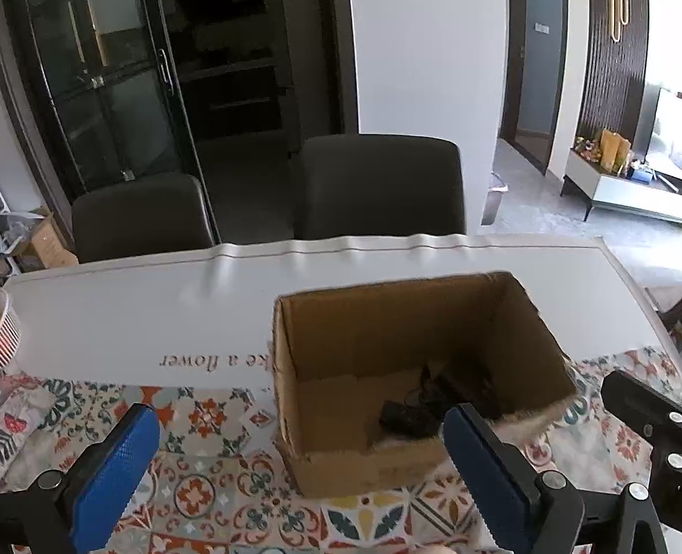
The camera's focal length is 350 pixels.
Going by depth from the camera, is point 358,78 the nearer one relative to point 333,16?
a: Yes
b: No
b
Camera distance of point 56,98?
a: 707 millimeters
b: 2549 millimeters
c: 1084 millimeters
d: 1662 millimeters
c
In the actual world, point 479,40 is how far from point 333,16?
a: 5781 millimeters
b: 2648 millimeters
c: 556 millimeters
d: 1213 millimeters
c
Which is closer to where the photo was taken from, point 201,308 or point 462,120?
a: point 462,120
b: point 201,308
b
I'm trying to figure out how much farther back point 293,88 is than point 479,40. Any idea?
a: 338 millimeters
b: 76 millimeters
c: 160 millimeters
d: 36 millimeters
a
